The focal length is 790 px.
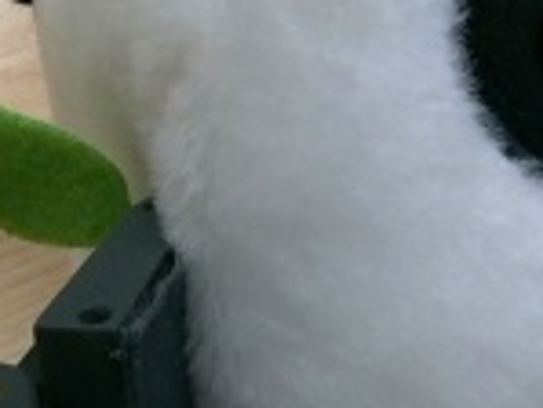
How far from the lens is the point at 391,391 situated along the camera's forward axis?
89mm

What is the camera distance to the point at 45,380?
75mm

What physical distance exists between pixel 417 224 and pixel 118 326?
0.112 feet

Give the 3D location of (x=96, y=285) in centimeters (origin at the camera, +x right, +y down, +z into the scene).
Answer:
(-1.7, 0.8, 8.0)

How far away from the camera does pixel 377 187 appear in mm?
87

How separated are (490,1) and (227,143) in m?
0.03

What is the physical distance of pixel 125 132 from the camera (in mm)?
113

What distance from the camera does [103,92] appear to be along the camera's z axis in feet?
0.38

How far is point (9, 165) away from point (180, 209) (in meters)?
0.05

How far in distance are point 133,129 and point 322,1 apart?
3.4 cm

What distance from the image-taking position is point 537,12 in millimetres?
86

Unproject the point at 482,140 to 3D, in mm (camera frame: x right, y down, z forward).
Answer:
(23, -7, 85)

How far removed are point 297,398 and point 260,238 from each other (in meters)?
0.02

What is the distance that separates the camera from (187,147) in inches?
3.92

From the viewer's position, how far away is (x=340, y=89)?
0.288 feet

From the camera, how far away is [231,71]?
9.5 cm

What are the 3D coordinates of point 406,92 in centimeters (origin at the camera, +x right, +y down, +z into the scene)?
(1.5, -1.2, 8.6)

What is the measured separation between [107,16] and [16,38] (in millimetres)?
84
